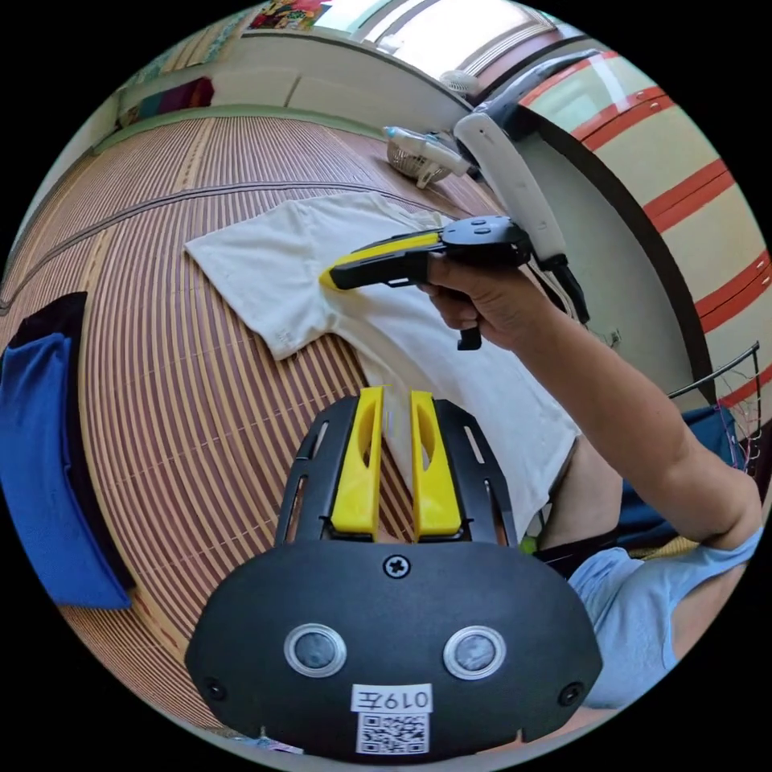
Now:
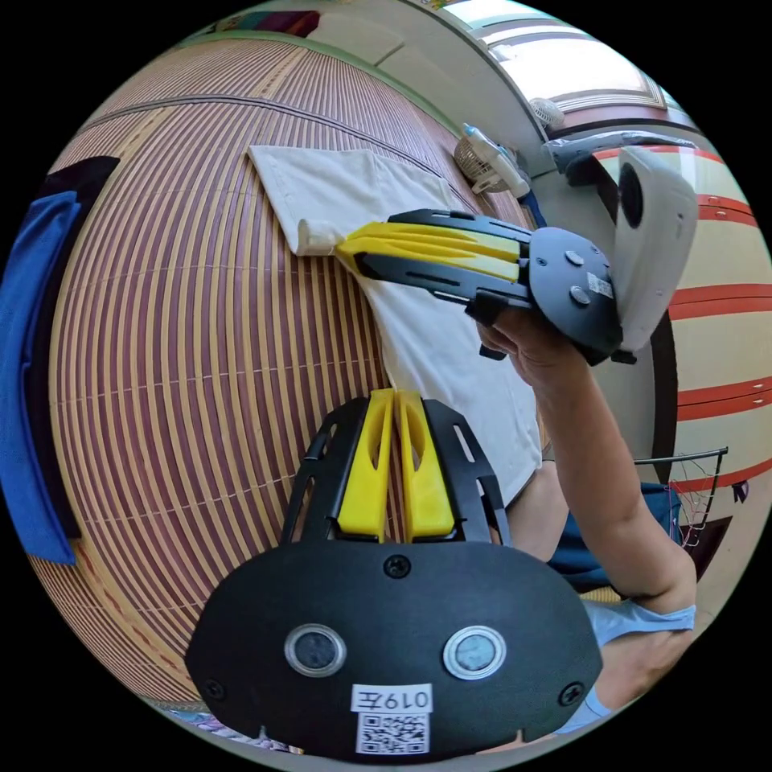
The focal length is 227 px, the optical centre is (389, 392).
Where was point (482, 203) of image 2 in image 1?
[432, 195]
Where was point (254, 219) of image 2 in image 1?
[207, 307]
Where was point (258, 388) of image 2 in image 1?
[245, 442]
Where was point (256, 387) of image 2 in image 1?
[243, 441]
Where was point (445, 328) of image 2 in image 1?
[413, 332]
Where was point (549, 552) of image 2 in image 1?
[614, 518]
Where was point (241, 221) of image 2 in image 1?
[197, 312]
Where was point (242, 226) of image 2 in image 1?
[199, 316]
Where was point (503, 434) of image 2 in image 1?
[521, 413]
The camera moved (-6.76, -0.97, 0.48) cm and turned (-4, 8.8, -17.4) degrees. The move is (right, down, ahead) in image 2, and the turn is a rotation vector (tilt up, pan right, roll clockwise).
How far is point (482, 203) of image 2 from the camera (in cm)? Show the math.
Same point in image 1: (432, 195)
Lens distortion: too large to triangulate
Depth ≈ 62.6 cm
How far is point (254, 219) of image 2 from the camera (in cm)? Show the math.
Same point in image 1: (207, 307)
Lens distortion: too large to triangulate
Depth ≈ 15.4 cm
